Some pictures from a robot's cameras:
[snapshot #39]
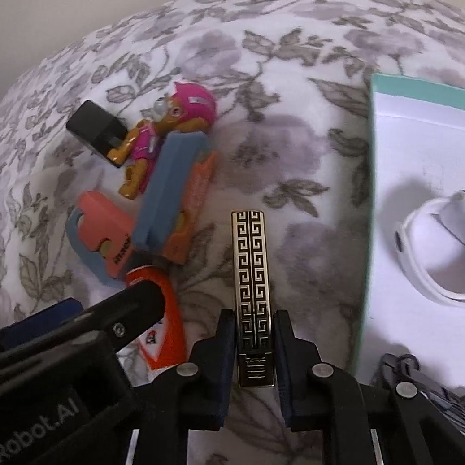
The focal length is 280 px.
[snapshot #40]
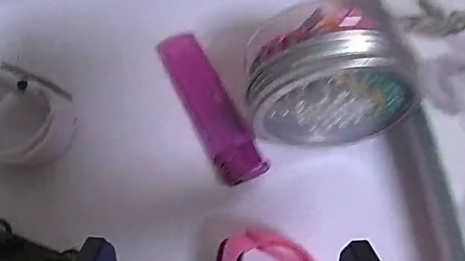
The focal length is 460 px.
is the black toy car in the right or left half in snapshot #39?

right

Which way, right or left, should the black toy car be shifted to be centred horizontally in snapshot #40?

right

